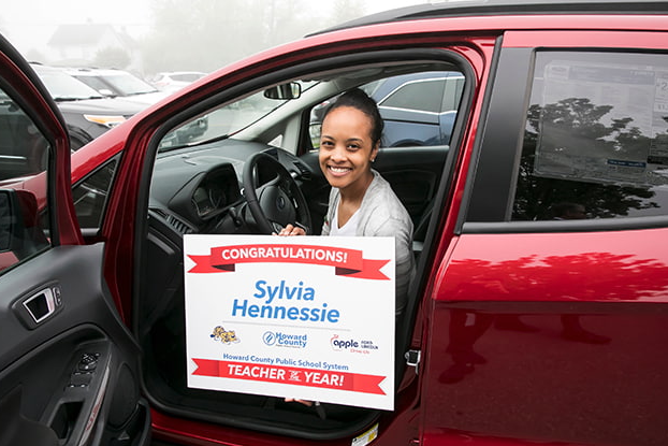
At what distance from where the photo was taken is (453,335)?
122 centimetres

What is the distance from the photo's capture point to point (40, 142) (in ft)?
4.48

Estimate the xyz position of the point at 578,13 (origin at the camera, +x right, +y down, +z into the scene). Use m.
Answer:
(0.61, -0.52, 1.31)

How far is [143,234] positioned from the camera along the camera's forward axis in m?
1.73

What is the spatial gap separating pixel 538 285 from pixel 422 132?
7.57 feet

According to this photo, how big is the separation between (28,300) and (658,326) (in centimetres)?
136

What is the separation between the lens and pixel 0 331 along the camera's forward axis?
1094mm

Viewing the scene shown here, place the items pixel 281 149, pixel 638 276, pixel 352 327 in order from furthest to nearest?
pixel 281 149, pixel 352 327, pixel 638 276

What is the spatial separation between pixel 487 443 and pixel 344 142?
0.94 meters

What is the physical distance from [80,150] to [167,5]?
6236 centimetres

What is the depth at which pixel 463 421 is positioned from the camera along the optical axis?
1.28m

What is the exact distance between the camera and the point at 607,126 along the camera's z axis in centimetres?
122

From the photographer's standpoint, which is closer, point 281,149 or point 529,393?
point 529,393

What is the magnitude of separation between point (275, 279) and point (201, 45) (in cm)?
5850

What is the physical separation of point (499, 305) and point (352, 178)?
2.17 feet

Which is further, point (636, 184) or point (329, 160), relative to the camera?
point (329, 160)

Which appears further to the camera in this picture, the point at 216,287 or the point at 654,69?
the point at 216,287

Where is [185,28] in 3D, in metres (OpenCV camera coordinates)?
(-15.60, -20.39, 56.23)

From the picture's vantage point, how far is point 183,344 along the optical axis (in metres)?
2.04

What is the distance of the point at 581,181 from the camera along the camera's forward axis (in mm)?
1223

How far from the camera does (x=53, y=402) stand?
124 centimetres

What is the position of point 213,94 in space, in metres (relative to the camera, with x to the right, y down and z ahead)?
(-0.37, -0.39, 1.63)

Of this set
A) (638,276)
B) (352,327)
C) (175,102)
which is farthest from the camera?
(175,102)
